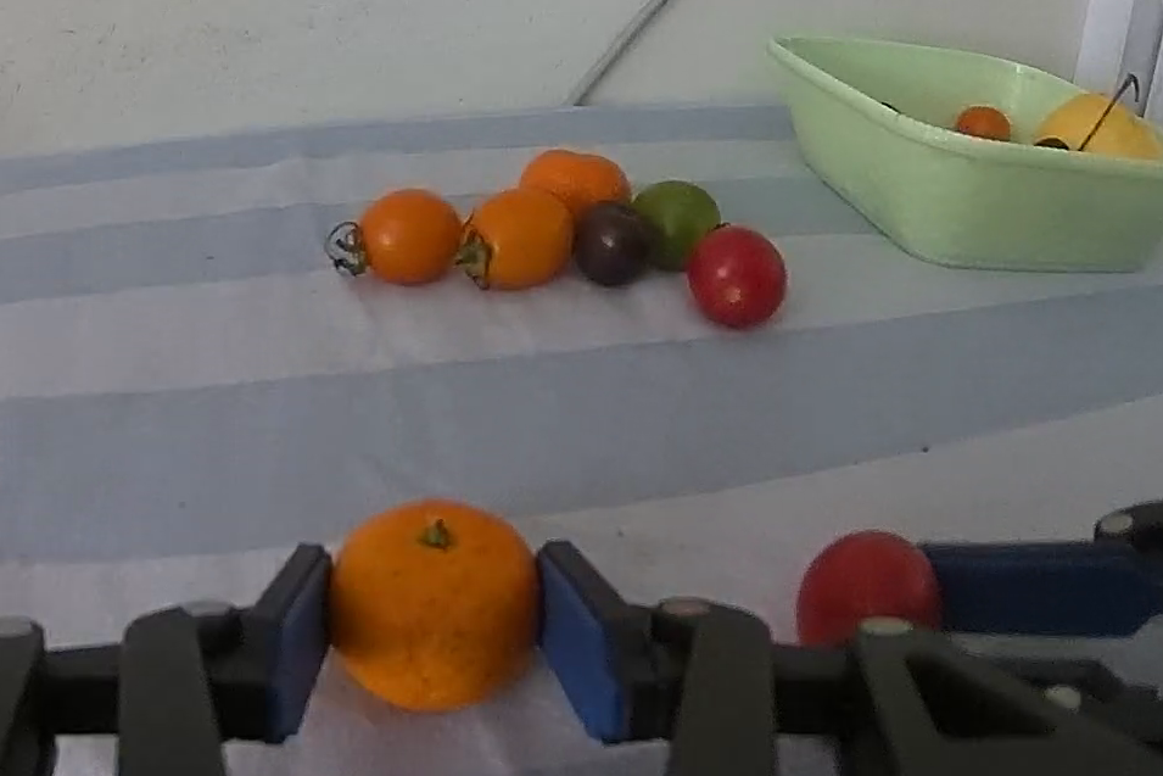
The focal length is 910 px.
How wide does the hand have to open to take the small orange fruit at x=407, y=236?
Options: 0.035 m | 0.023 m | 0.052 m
0.035 m
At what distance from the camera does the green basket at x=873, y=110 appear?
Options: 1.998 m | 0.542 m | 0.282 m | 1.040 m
0.282 m
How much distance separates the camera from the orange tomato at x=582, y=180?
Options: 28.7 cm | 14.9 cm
28.7 cm
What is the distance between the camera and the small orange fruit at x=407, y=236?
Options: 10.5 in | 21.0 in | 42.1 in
10.5 in
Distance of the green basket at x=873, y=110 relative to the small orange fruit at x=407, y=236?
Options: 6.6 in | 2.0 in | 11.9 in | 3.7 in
6.6 in
